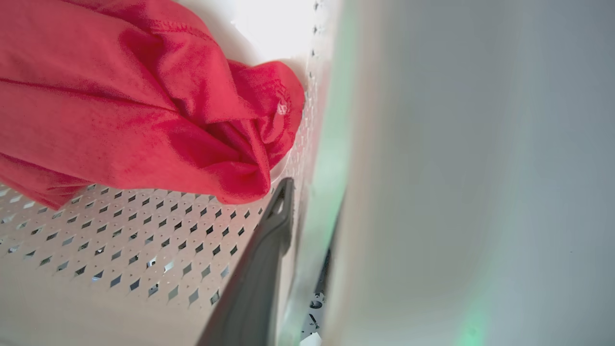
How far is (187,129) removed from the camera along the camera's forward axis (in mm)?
241

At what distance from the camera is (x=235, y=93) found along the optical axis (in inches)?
10.00

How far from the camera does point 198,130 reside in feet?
0.822

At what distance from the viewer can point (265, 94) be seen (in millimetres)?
253

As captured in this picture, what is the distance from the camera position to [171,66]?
24.0 cm

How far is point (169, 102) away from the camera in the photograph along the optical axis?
235 millimetres

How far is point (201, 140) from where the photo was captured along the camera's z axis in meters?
0.239

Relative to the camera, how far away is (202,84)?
0.252 metres
